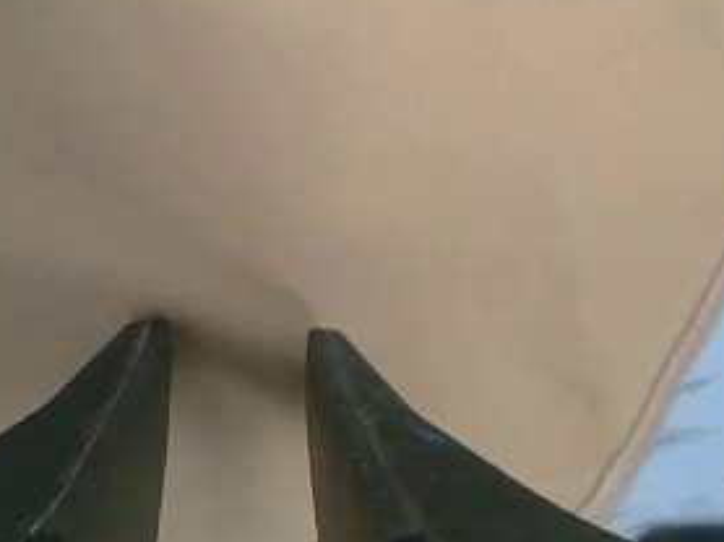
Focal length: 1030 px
How much farther off is pixel [670, 76] than pixel [410, 467]? Roughly is fine. Reply in plain English.
Relative to the camera, pixel [670, 76] is deeper than pixel [410, 467] by 0.06 m.
Along the viewing direction, how far away is pixel [92, 306]? Roughly is fine. Reply in plain English.
In camera coordinates, pixel [92, 306] has a depth of 0.14 m.
Not the pixel distance, the real one: how far is pixel [92, 306] from pixel [410, 467]? Roughly is fine. Reply in plain English.
The segment joining pixel [92, 306] and pixel [410, 467] has a length of 0.07 m.
Looking at this photo, what's the depth of pixel [227, 204]? Roughly is fine. Reply in plain English.
The range from the camera to pixel [227, 204] is 0.14 m.
